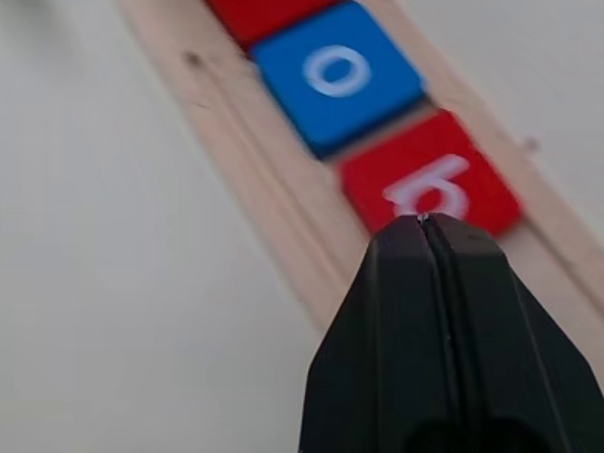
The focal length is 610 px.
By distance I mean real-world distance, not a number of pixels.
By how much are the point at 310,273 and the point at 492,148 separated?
5.7 cm

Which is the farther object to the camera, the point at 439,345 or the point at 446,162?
the point at 446,162

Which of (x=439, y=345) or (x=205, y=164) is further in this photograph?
(x=205, y=164)

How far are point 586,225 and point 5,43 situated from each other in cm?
16.2

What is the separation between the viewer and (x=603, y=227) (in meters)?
0.147

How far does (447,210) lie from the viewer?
0.461 feet

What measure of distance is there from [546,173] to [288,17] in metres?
0.079

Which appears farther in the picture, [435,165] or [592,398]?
[435,165]

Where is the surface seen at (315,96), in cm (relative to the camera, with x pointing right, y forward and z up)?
(0.3, 15.0, 3.2)

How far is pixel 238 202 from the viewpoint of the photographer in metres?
0.151

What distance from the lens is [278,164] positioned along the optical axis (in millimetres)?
150

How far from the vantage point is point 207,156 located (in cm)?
15.7

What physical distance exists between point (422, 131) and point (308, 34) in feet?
0.130

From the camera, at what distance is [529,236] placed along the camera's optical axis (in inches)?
5.74

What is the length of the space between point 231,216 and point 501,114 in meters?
0.076

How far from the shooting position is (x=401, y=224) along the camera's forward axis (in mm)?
91

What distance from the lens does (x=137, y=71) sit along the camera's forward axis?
16.6cm

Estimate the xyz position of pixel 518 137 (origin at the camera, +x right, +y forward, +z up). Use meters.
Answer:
(0.057, 0.155, 0.023)

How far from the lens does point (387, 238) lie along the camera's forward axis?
3.30 inches

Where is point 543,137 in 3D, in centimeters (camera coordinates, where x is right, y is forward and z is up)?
(6.4, 15.5, 2.3)

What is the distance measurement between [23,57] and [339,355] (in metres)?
0.139
